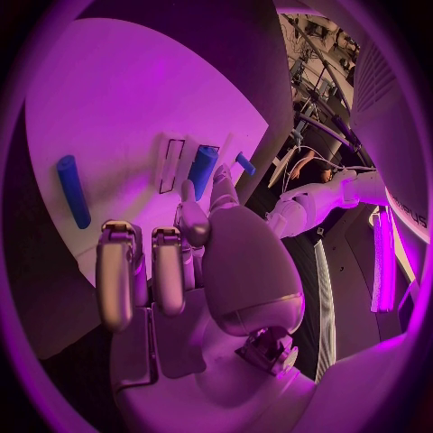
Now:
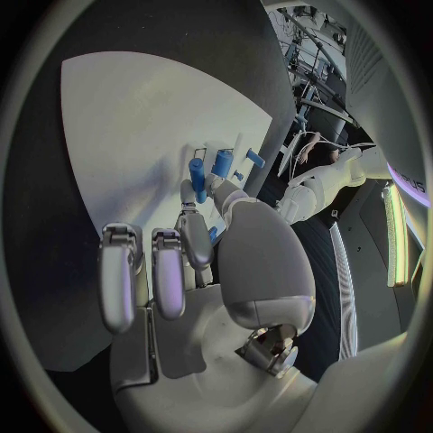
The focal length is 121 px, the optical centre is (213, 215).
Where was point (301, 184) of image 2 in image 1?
[293, 199]
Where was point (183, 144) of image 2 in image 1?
[158, 132]
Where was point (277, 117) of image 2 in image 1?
[273, 126]
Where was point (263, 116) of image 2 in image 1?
[259, 121]
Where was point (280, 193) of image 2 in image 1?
[271, 205]
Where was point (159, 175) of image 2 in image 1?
[126, 165]
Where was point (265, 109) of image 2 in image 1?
[262, 113]
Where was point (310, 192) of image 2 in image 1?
[301, 209]
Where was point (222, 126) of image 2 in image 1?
[209, 120]
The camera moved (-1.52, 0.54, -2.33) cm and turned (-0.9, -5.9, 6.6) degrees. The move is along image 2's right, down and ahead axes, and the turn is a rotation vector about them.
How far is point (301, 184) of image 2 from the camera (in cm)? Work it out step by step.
In image 1: (293, 199)
Lens distortion: too large to triangulate
Estimated depth ≈ 32.7 cm
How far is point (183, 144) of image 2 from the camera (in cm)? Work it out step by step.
In image 1: (158, 132)
Lens distortion: too large to triangulate
Estimated depth ≈ 12.6 cm
